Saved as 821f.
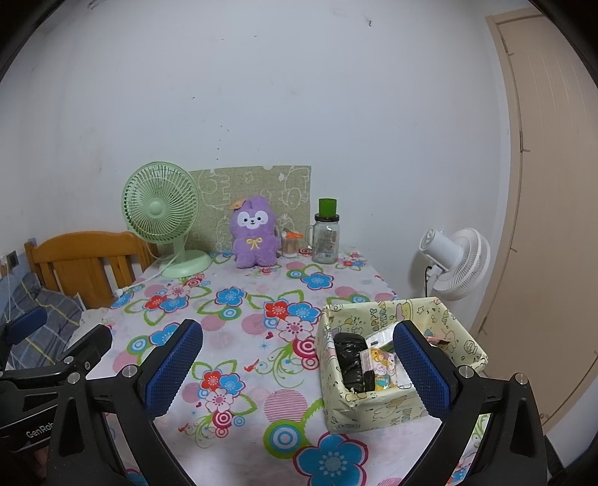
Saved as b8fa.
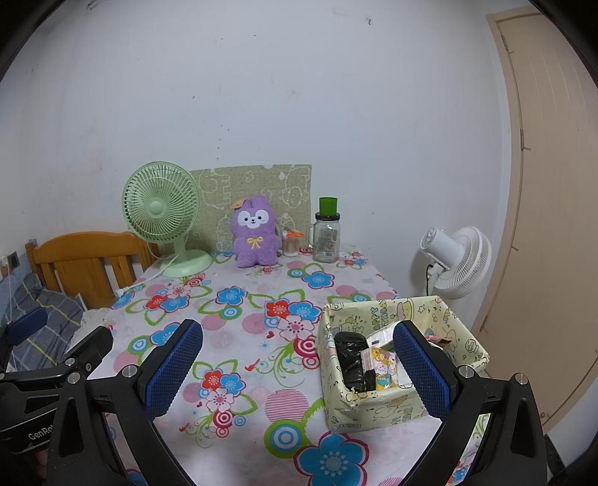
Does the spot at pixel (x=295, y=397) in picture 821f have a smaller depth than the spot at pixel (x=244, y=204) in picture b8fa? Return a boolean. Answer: True
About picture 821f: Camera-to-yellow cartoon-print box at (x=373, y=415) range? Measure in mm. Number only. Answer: 186
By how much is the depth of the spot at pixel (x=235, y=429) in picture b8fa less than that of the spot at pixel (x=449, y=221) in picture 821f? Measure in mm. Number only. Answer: 617
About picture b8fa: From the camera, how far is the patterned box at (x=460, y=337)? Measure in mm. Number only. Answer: 243
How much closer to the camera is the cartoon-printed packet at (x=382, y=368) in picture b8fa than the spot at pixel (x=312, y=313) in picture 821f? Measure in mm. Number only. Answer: 226
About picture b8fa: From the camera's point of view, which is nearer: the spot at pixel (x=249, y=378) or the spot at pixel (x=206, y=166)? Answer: spot at pixel (x=249, y=378)
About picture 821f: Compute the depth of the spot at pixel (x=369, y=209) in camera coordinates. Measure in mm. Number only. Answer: 782
